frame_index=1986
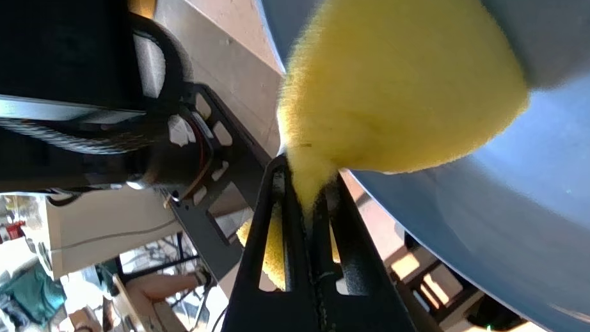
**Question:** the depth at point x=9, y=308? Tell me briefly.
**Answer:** 3.64 metres, roughly.

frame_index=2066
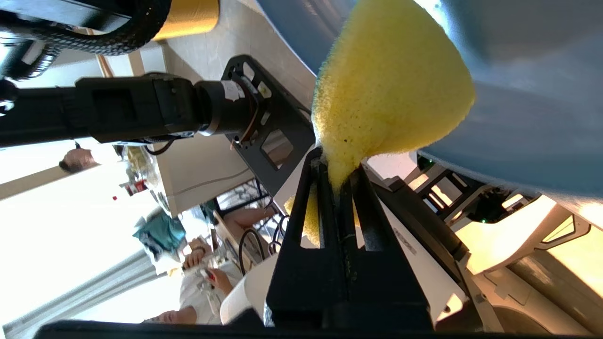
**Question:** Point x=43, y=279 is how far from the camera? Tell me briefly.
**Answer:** About 3.72 metres.

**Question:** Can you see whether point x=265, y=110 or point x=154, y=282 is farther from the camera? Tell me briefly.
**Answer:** Probably point x=154, y=282.

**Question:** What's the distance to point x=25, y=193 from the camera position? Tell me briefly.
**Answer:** 3.17 metres or so.

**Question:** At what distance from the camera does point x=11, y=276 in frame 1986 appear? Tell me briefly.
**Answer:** That's 3.67 metres.

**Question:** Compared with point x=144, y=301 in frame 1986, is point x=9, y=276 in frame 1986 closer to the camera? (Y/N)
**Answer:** N

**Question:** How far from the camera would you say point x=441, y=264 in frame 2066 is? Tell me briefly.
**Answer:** 0.39 metres, roughly.

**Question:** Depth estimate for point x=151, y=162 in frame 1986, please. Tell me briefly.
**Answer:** Close to 0.43 metres.

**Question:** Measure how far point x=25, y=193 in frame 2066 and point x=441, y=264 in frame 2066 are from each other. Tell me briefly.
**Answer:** Around 4.16 metres, point to point.

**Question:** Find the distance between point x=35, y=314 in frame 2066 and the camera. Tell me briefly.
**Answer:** Depth: 3.86 metres.

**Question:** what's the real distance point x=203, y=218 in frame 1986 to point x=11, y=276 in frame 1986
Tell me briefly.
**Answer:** approx 4.21 metres

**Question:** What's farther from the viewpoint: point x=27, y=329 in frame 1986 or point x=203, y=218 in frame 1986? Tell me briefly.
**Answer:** Point x=27, y=329 in frame 1986 is further.

